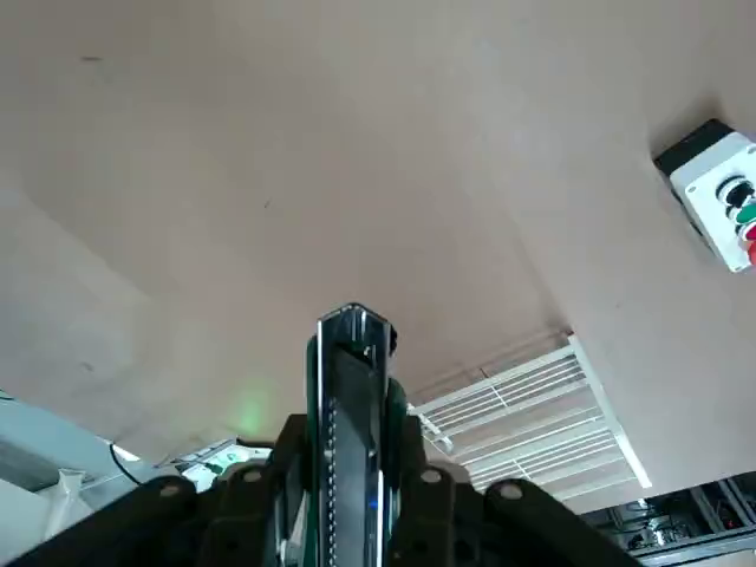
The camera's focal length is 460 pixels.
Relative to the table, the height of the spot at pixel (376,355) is 36.8 cm.
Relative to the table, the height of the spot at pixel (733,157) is 5.8 cm.
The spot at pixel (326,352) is 36.7 cm above the table.
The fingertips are 37.4 cm off the table.
